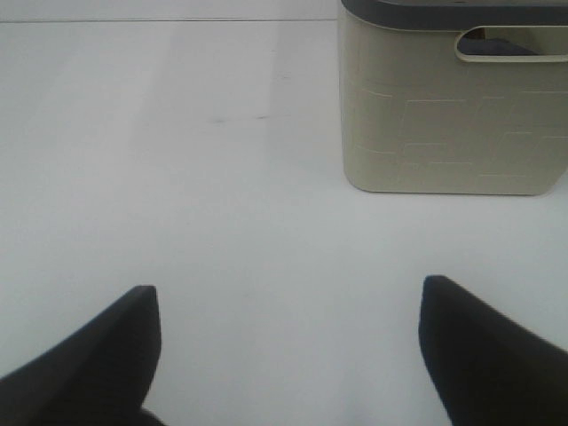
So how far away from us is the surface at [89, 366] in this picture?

Looks like 8.1 centimeters.

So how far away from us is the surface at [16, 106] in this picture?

Looks like 57.1 centimeters.

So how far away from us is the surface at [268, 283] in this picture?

Looks like 40.1 centimeters.

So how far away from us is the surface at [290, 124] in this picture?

Looks like 53.2 centimeters.

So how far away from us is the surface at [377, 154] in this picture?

Looks like 41.8 centimeters.

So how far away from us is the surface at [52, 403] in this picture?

Looks like 6.8 centimeters.

